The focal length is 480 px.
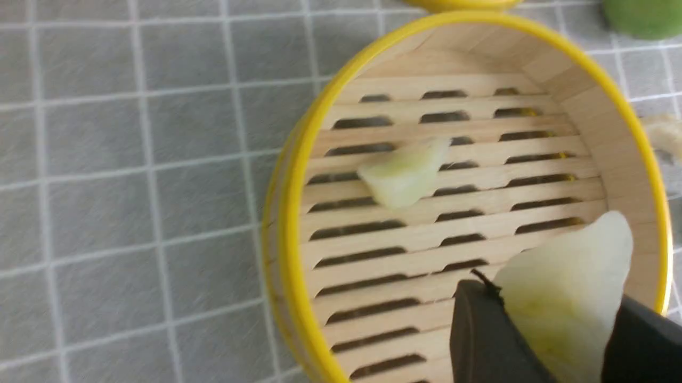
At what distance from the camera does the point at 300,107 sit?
283 millimetres

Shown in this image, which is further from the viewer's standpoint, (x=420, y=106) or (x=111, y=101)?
(x=420, y=106)

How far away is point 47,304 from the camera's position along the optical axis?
22.6cm

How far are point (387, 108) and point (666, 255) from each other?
0.17 m

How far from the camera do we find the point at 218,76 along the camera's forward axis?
270mm

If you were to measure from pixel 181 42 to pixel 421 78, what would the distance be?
136 mm

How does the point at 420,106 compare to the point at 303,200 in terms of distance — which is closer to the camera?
the point at 303,200

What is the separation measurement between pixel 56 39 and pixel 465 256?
0.24 m

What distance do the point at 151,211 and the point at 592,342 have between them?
8.33 inches

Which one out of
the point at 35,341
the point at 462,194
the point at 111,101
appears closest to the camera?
the point at 35,341

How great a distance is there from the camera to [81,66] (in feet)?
0.81

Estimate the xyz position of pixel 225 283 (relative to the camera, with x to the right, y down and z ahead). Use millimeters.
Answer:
(-62, 45, 253)

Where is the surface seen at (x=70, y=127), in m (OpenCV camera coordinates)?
(-0.137, -0.035, 0.242)

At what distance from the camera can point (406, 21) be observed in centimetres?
31.6

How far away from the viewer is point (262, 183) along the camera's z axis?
26.9 cm

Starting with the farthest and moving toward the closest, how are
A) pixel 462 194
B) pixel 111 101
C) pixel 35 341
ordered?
pixel 462 194 > pixel 111 101 > pixel 35 341

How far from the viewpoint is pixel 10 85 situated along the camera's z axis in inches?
9.32

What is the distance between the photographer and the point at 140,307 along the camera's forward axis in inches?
9.38

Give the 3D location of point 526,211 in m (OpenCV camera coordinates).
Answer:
(0.109, 0.009, 0.288)

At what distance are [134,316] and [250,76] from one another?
14.2 centimetres

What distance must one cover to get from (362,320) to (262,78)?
14.7 cm

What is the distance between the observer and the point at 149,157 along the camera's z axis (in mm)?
252

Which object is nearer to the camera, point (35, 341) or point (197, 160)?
point (35, 341)
